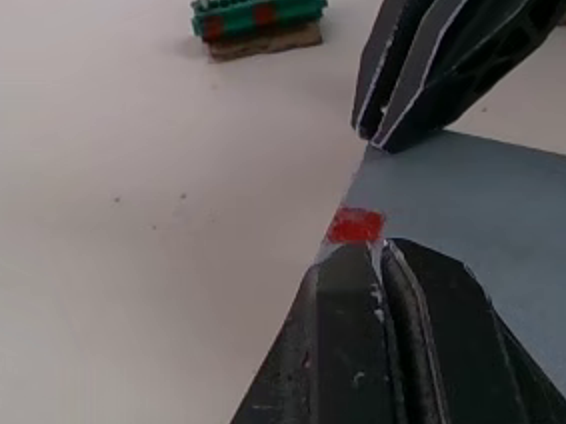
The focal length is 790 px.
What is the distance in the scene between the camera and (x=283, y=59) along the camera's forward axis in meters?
0.27

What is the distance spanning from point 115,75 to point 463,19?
0.510 feet

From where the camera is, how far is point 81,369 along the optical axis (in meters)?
0.21

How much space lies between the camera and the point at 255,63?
0.27 m

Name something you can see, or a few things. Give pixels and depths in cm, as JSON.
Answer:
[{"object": "small green terminal block", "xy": [259, 11], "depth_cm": 27.0}]

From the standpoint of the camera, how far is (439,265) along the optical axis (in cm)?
8.0

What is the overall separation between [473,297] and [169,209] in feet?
0.56

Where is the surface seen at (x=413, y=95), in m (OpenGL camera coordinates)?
(0.026, 0.023, -0.156)

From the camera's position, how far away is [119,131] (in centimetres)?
25.9

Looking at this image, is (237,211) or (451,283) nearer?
(451,283)

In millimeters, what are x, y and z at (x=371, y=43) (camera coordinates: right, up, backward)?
(19, 37, -171)

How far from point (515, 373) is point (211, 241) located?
0.543ft

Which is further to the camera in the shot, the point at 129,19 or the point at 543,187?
the point at 129,19

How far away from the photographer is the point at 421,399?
0.218 feet

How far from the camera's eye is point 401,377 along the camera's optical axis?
0.07m

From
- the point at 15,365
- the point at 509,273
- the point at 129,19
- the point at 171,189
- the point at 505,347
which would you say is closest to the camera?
the point at 505,347

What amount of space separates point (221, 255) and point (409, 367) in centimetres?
15.7

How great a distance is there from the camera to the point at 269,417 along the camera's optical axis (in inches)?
2.66
